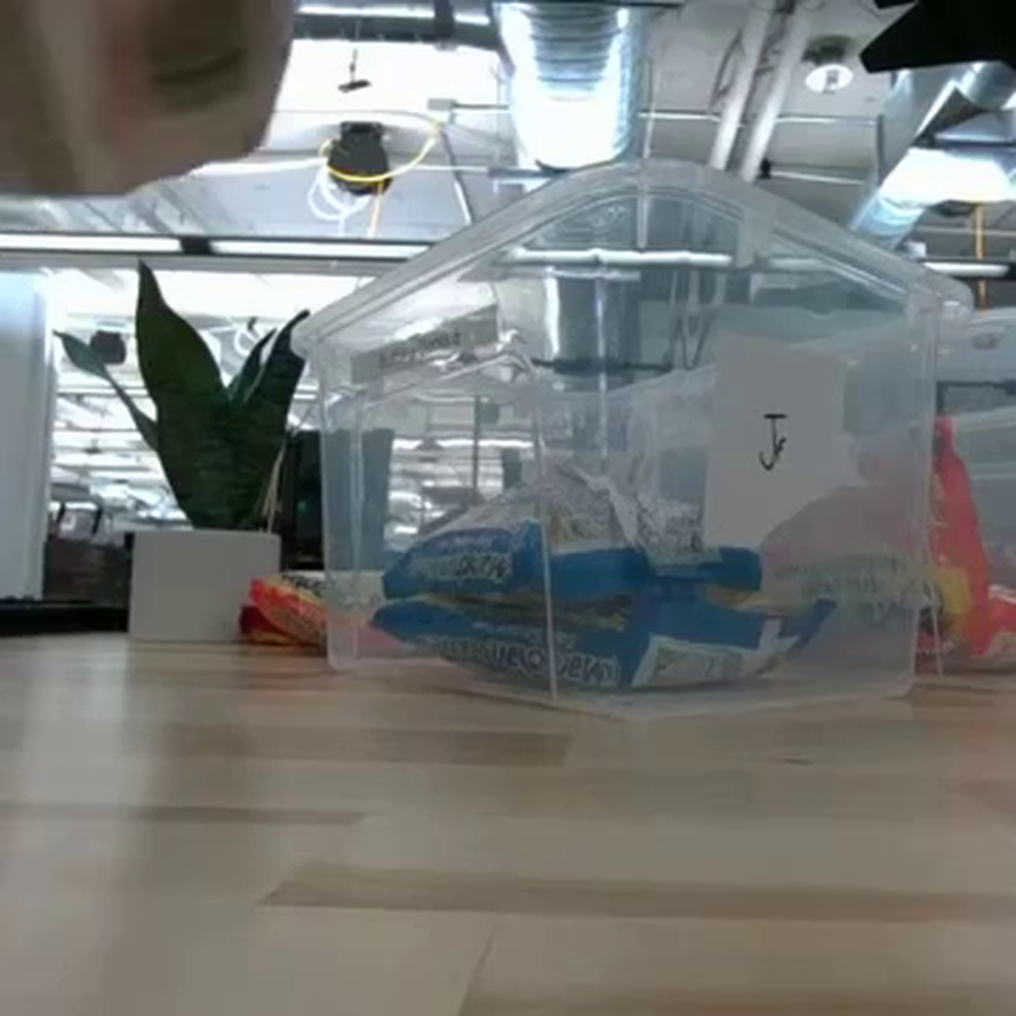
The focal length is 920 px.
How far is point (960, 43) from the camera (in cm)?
43.7
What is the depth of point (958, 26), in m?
0.44
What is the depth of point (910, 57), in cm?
43.9
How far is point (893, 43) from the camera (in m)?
0.44
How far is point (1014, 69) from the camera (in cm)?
47.8
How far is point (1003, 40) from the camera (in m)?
0.43
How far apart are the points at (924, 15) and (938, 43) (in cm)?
1.5
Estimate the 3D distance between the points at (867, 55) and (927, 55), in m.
0.03
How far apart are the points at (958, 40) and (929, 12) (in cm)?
1.9
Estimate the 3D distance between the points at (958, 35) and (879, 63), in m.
0.04
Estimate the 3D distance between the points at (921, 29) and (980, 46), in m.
0.03
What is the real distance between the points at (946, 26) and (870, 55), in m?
0.04
